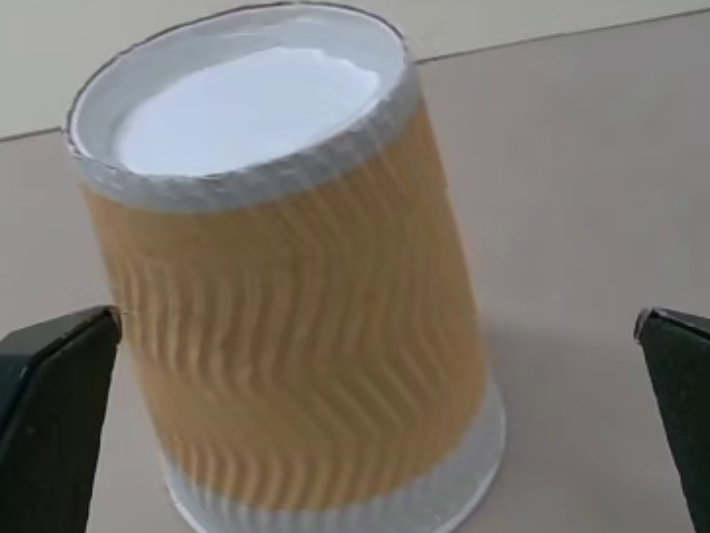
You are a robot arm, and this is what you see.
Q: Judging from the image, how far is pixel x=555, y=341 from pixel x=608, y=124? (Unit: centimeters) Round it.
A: roughly 9 cm
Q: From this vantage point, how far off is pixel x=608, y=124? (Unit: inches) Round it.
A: roughly 10 in
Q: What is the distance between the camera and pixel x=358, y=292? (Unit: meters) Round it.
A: roughly 0.12 m
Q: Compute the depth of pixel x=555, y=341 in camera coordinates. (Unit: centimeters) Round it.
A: roughly 18 cm
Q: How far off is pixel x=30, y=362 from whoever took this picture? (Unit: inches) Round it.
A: roughly 3 in
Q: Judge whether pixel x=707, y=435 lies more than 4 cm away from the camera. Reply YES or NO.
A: YES
